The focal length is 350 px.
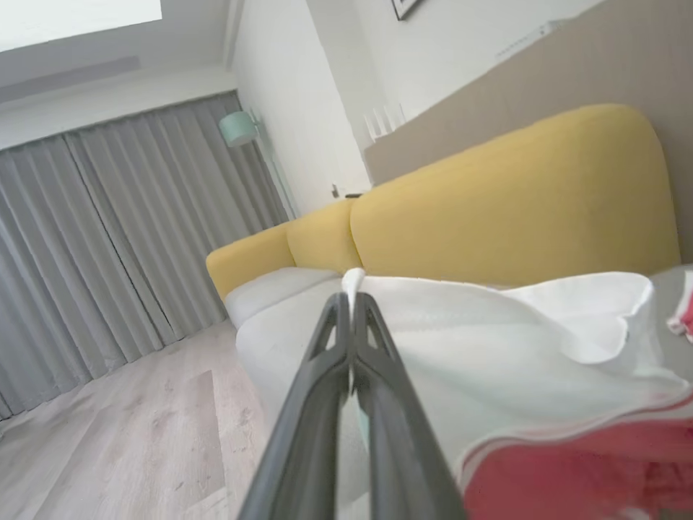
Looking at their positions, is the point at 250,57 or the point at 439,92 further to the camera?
the point at 250,57

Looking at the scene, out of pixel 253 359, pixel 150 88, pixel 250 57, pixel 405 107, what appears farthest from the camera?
pixel 150 88

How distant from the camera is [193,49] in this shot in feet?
10.02

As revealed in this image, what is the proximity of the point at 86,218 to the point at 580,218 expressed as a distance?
3580 mm

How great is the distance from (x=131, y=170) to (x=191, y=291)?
1.20 m

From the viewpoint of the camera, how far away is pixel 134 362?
3.04 metres

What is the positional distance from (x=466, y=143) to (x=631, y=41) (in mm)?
556

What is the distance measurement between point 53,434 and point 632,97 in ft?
9.92

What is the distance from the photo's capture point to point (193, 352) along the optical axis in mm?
2639

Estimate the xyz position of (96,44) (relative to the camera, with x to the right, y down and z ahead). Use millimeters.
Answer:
(-1798, -1554, 2533)

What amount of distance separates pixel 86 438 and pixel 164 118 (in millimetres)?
2718

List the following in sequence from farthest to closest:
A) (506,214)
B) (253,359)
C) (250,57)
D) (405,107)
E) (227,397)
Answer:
1. (250,57)
2. (405,107)
3. (227,397)
4. (253,359)
5. (506,214)

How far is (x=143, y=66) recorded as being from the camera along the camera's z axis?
3035mm

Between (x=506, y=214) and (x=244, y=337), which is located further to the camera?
(x=244, y=337)

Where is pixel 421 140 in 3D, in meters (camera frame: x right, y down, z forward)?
(0.312, -0.495, 1.481)

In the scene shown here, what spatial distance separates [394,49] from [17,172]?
3.13 metres

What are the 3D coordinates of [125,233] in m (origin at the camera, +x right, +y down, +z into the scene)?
(-1.961, -0.234, 3.142)

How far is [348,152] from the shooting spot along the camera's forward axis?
202.1 centimetres

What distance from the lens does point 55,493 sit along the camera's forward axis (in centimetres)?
130.8

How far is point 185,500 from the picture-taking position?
1.01 m

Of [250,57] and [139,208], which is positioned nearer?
[250,57]

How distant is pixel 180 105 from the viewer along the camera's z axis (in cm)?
332.4

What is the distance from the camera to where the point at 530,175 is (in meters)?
0.76
